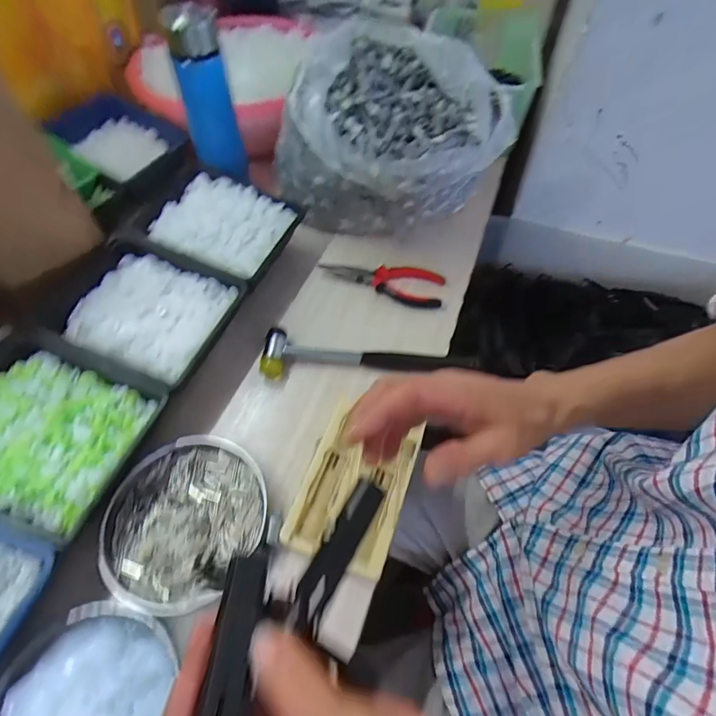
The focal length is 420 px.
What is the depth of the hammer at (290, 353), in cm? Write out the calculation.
Opposite edges: (266, 335), (475, 369)
Actual size across the view ≈ 23.5 cm
Size in the image = √((475 - 266)² + (369 - 335)²) = 212 px
Distance from the camera = focal length × actual size / size in the image = 420 × 23.5 / 212 = 46.6 cm
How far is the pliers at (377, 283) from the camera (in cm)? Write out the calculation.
Opposite edges: (325, 263), (442, 286)
Actual size across the view ≈ 15.2 cm
Size in the image = √((442 - 325)² + (286 - 263)²) = 119 px
Distance from the camera = focal length × actual size / size in the image = 420 × 15.2 / 119 = 53.6 cm
